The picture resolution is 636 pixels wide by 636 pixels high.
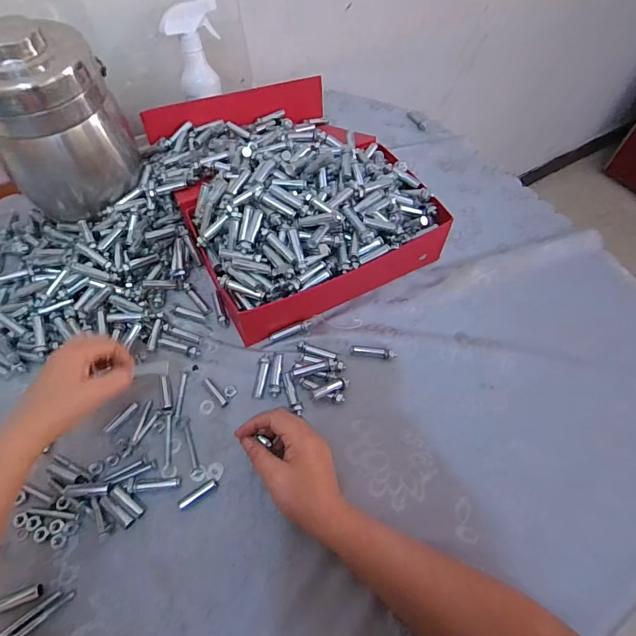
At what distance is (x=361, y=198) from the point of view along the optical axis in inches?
19.64

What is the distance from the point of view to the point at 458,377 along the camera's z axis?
0.48 m

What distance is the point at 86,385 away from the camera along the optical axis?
14.08 inches

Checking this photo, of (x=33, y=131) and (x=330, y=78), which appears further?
(x=330, y=78)

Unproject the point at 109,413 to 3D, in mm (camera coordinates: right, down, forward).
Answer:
(-239, 109, 463)

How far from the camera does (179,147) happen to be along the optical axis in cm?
60.9

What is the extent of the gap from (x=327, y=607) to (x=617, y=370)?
1.328ft

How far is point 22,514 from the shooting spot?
0.39 meters

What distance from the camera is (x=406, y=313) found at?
0.52 metres

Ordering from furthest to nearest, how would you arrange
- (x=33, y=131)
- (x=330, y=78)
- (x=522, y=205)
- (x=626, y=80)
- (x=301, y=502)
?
(x=626, y=80) > (x=330, y=78) > (x=522, y=205) > (x=33, y=131) > (x=301, y=502)

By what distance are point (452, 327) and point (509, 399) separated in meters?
0.11

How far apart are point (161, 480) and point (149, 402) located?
0.09 m

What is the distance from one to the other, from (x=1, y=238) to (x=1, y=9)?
0.30 meters

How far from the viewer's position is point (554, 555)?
1.296ft

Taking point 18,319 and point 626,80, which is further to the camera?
point 626,80

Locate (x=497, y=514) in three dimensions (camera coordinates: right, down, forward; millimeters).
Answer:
(182, 199, 409)

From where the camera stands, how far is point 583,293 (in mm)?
514

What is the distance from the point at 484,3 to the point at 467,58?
0.347 feet

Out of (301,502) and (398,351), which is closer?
(301,502)

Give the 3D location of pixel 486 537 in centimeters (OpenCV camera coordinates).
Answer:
(16.5, 21.5, 39.6)

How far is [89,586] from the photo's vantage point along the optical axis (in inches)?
14.53

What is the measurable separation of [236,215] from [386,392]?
10.53 inches

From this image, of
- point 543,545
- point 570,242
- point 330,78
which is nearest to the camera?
point 543,545
